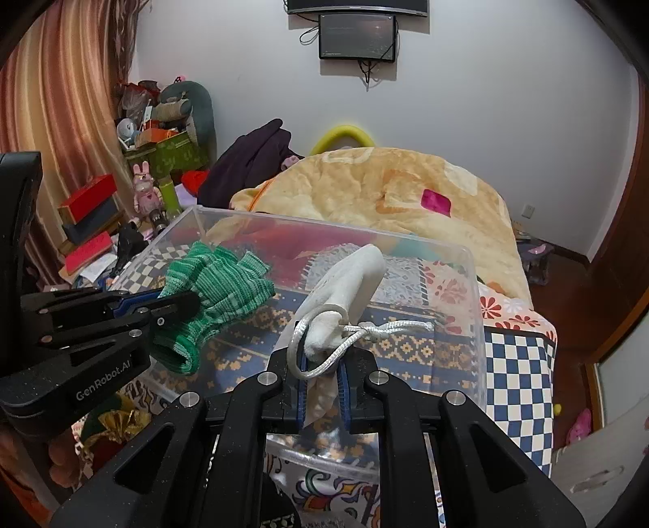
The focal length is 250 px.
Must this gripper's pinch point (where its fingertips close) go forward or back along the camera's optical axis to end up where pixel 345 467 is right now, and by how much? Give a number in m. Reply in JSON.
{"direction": "back", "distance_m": 0.052}

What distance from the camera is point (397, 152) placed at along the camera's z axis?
2.120 feet

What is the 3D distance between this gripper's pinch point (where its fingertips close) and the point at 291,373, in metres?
0.050

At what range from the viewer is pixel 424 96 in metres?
1.019

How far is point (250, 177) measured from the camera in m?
0.718

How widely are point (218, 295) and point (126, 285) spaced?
84 mm

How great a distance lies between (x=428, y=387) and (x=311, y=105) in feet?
4.895

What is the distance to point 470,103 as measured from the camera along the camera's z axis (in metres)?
0.946

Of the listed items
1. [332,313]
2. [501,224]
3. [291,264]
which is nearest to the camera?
[332,313]

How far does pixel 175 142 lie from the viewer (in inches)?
47.66

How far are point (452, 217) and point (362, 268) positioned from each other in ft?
1.786

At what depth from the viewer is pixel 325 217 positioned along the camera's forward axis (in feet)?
1.989

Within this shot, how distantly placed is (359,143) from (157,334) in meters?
1.446

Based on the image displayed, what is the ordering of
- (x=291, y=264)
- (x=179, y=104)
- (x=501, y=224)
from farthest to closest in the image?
(x=179, y=104) > (x=501, y=224) > (x=291, y=264)

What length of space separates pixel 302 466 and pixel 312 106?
5.045 feet

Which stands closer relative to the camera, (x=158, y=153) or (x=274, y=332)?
(x=274, y=332)

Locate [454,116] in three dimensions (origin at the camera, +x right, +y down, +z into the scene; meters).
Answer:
(0.750, -0.837, 1.036)

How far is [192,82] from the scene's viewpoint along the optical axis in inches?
45.71

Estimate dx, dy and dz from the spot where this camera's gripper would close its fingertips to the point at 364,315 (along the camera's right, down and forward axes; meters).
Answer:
(0.040, 0.004, 0.085)

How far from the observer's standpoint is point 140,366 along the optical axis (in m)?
0.085

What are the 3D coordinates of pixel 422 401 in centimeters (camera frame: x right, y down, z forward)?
(3.4, 4.2, 6.8)

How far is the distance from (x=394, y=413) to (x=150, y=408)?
0.655 feet

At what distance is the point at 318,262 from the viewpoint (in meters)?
0.219

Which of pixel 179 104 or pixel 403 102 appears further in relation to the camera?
pixel 179 104

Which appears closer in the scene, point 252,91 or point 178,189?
point 178,189

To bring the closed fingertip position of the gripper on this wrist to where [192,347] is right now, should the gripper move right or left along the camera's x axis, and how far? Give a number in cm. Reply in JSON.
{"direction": "left", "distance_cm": 8.2}

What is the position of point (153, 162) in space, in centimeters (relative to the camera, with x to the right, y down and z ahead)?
(-99.5, -64.8, 118.2)
